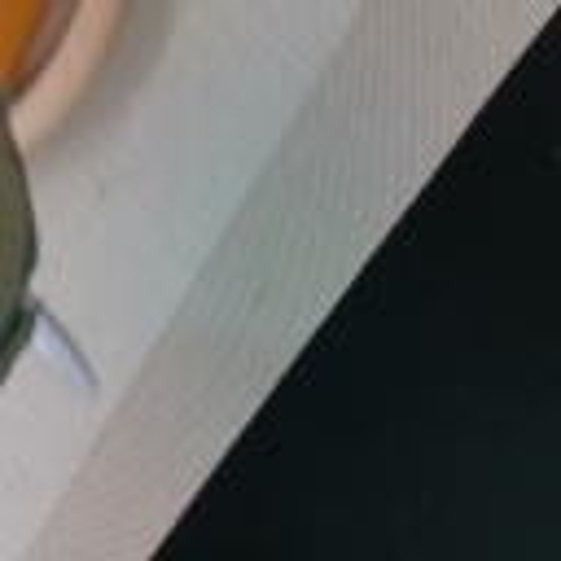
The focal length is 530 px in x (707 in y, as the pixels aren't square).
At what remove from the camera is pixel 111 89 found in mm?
153

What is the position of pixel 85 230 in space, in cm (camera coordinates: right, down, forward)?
(-6.2, -1.3, 17.1)

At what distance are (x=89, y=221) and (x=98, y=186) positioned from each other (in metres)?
0.010

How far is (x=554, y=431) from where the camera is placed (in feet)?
0.665

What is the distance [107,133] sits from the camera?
6.23 inches

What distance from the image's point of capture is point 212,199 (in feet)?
0.545

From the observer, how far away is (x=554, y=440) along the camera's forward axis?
0.672ft

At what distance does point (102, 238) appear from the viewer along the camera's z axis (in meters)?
0.172

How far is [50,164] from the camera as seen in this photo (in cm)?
16.3

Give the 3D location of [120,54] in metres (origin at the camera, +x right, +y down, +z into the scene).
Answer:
(-0.044, -0.048, 0.149)

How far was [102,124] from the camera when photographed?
157 millimetres
